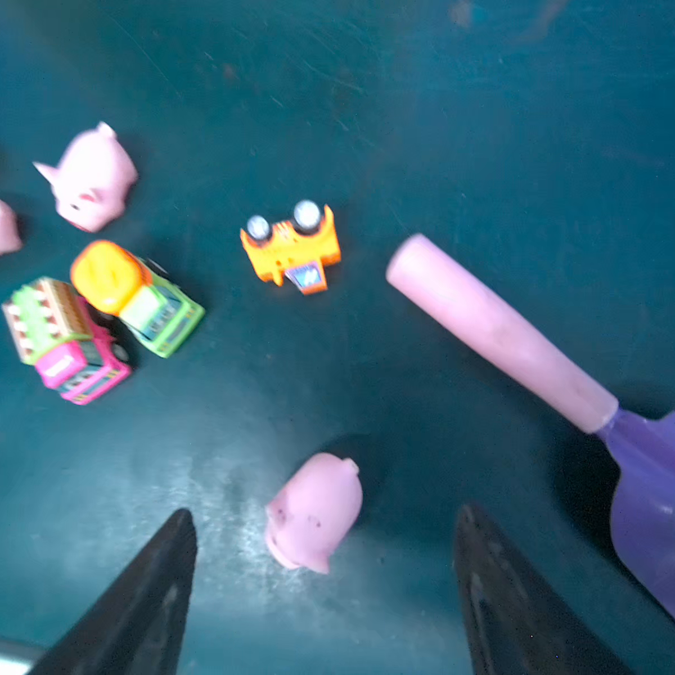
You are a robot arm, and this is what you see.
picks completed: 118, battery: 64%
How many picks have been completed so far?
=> 118 picks have been completed.
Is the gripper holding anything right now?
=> No, nothing is between its dark fingers.
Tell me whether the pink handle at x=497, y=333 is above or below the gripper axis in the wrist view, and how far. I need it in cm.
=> up: 1.0 cm
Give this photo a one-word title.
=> Toys
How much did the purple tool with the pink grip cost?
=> Can't tell from the photo.
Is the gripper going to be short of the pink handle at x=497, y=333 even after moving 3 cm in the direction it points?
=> yep
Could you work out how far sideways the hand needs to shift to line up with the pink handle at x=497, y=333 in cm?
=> right: 7.6 cm
